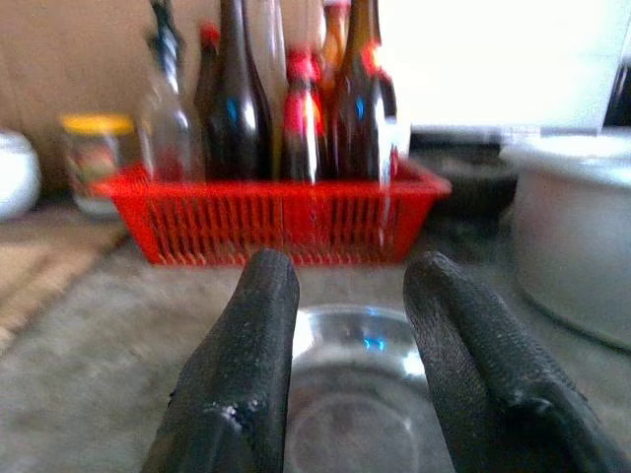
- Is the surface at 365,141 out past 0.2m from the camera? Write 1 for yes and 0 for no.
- 1
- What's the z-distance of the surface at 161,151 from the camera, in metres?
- around 0.357m
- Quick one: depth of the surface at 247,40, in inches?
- around 15.0in
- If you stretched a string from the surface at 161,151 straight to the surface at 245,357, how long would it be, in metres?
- around 0.335m
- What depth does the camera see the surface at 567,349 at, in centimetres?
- around 27.5cm
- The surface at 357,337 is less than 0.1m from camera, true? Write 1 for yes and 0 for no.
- 0
